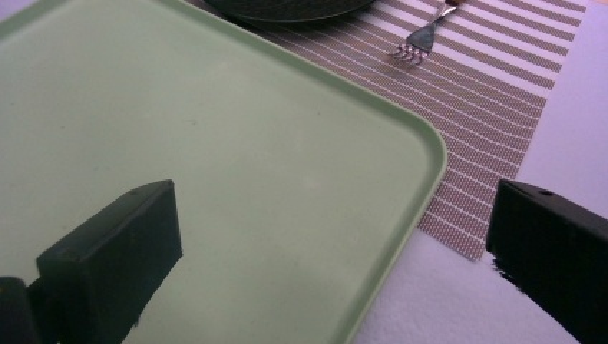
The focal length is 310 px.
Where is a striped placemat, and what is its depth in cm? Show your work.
Position in the image: (478, 89)
Endpoints: (283, 26), (533, 132)
Size in pixels = sqrt((533 - 283)^2 + (132 - 26)^2) = 272 px
Physical size: about 21.8 cm
Distance from the camera = focal length * physical size / size in pixels = 310 * 21.8 / 272 = 24.8 cm
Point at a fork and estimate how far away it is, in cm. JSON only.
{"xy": [412, 52], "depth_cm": 26.4}
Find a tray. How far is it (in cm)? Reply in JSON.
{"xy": [152, 96], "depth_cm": 24.3}
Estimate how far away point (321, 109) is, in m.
0.232
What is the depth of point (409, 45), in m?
0.267
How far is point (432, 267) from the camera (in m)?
0.182
